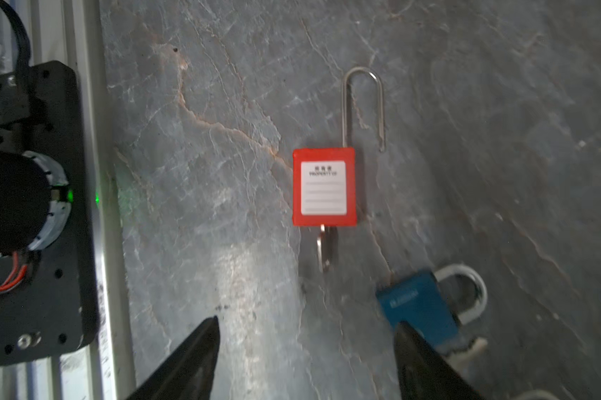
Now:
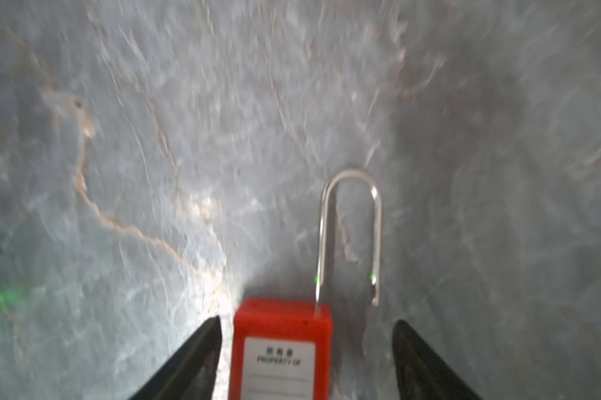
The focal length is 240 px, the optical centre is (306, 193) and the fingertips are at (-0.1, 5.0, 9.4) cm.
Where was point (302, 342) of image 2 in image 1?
[337, 161]
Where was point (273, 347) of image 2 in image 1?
[319, 166]
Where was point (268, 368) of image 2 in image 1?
[317, 178]
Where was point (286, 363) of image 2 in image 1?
[328, 174]
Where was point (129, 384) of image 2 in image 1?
[224, 220]
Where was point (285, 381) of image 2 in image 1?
[329, 185]
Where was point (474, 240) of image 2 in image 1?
[448, 105]
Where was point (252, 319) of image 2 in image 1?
[304, 152]
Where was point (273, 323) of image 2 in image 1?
[317, 152]
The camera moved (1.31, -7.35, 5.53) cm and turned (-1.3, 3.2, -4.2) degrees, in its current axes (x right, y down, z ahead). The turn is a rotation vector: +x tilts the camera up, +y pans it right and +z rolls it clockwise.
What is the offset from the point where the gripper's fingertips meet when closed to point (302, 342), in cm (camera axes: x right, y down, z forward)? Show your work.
Match in image 1: (337, 161)
Lens distortion: small
Corrected for the turn = (337, 161) rotated by (1.3, -3.2, 4.2) degrees = (326, 158)
Parallax in y = 158 - 342 = -184 px
Pixels from centre = 158 - 193 = -35 px
Depth = (focal length × move down - pixels from centre × move ahead) / parallax = (240 × (-7.35) - (-35) × 5.53) / (-184) = (-1764 - (-193.55)) / (-184) = -1570.45 / (-184) = 8.5 cm
Right of the camera ≈ -0.1 cm
Down from the camera ≈ 5.0 cm
From the fingertips = (right, down, depth) - fingertips = (-0.1, 5.0, 8.5) - (-0.1, 5.0, 9.4) = (0.0, 0.0, -0.9) cm
Between the fingers? yes
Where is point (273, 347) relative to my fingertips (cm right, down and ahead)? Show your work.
Match in image 1: (319, 166)
Lens distortion: small
Corrected for the turn = (319, 166) rotated by (1.3, -3.2, 4.2) degrees = (308, 161)
Parallax in y = 161 - 347 = -186 px
Pixels from centre = 161 - 193 = -32 px
Depth = (focal length × move down - pixels from centre × move ahead) / parallax = (240 × (-7.35) - (-32) × 5.53) / (-186) = (-1764 - (-176.96)) / (-186) = -1587.04 / (-186) = 8.5 cm
Right of the camera ≈ -1.1 cm
Down from the camera ≈ 5.1 cm
From the fingertips = (right, down, depth) - fingertips = (-1.1, 5.1, 8.5) - (-0.1, 5.0, 9.4) = (-1.0, 0.1, -0.9) cm
Between the fingers? yes
